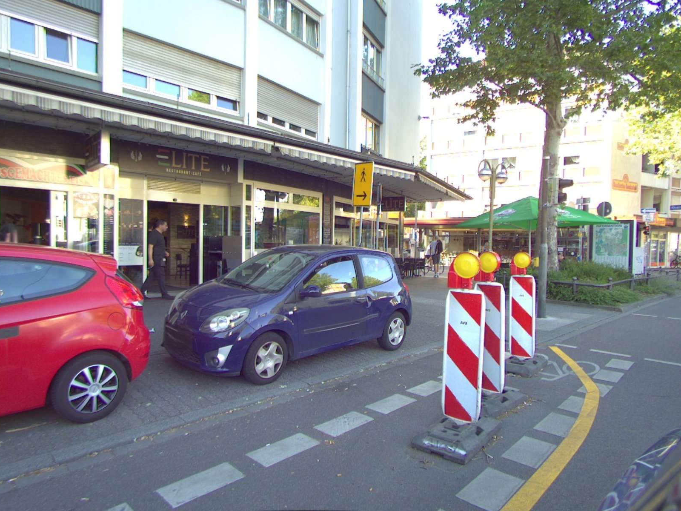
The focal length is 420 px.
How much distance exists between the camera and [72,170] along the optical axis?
807 cm

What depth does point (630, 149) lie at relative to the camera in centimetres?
2642

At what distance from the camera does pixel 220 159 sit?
10483 mm

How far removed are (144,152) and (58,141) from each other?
167 centimetres

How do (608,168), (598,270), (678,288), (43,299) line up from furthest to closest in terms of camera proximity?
(608,168) > (678,288) > (598,270) > (43,299)

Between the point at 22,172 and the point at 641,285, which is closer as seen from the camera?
the point at 22,172

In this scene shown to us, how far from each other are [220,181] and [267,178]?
1291mm

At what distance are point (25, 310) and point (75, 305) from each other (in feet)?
1.15

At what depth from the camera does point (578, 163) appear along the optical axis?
31.3 meters

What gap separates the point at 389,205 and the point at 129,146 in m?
11.1

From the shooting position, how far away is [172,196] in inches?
407

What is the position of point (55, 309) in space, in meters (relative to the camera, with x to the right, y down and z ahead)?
(-2.27, 0.42, 3.21)

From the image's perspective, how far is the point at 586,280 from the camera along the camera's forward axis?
11384mm

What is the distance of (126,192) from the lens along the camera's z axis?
9.55 m

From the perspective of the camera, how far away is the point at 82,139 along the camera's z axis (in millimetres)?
8206

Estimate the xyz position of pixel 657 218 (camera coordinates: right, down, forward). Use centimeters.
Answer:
(2062, -236, 2921)

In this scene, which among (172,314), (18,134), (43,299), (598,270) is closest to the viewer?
(43,299)

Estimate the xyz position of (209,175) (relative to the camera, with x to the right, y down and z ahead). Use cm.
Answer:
(-328, -192, 1029)

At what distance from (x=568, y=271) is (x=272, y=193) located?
871 centimetres

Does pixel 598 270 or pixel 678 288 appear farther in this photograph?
pixel 678 288

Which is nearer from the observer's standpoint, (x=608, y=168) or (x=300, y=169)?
(x=300, y=169)

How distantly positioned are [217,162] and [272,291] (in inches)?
258

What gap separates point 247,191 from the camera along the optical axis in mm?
11268
